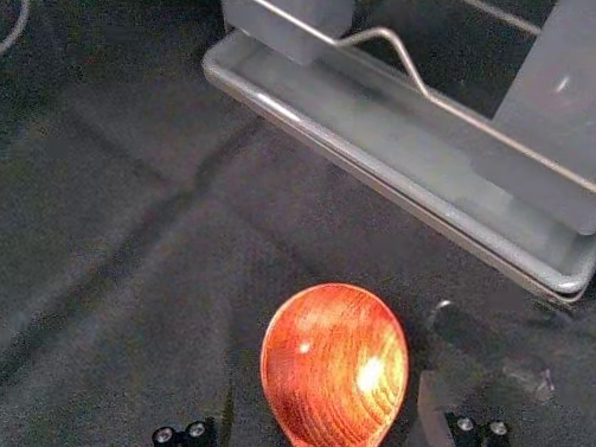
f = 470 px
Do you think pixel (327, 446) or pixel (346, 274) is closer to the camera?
Pixel (327, 446) is nearer the lens.
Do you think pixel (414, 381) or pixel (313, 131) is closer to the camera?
Pixel (414, 381) is nearer the lens.
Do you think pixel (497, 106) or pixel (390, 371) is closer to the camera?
Pixel (390, 371) is nearer the lens.
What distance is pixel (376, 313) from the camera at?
I'd estimate 20 centimetres.
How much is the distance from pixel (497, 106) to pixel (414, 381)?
About 17 centimetres.
